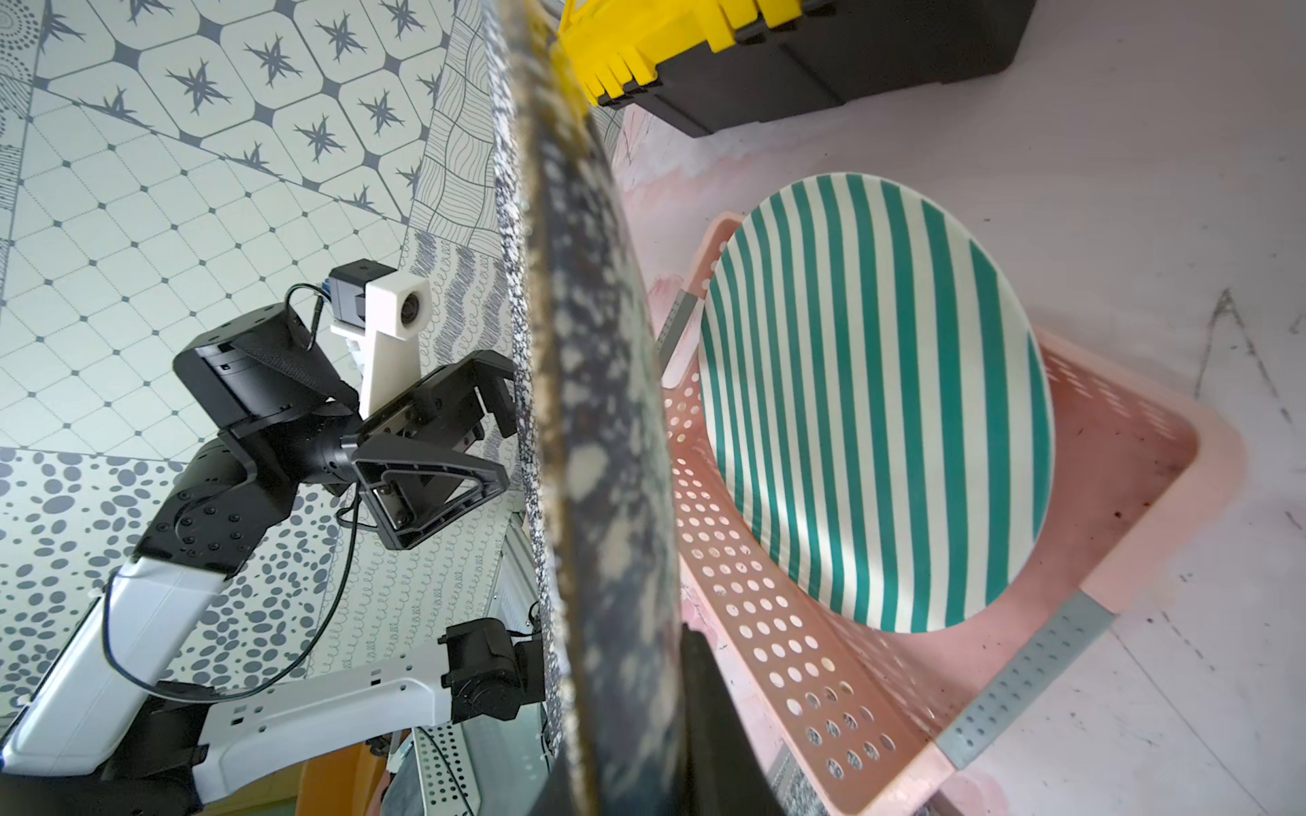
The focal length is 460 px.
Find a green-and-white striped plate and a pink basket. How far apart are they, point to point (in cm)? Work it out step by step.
Green-and-white striped plate: pixel (877, 406), depth ≈ 24.7 cm
Pink basket: pixel (886, 709), depth ≈ 26.6 cm
Gap across the image ≈ 16.6 cm
Depth gap = 26.6 - 24.7 = 1.9 cm
Straight-line distance = √(gap across the image² + depth gap²) = √(16.6² + 1.9²) = 16.7 cm
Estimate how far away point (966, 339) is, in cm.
19.9
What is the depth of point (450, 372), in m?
0.328
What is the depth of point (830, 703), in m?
0.259
